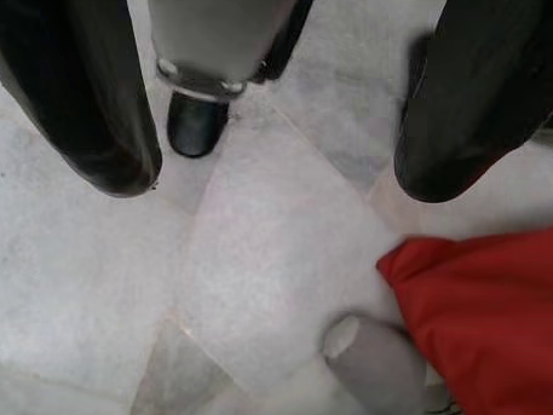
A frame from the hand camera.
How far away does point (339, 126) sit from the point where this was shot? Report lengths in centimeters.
63.9 cm

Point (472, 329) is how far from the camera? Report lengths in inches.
20.0 in

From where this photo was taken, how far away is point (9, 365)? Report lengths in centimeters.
58.0 cm

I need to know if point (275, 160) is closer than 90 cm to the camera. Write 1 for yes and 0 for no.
1

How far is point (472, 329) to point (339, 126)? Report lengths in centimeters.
29.9 cm

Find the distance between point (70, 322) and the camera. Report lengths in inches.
23.3 in

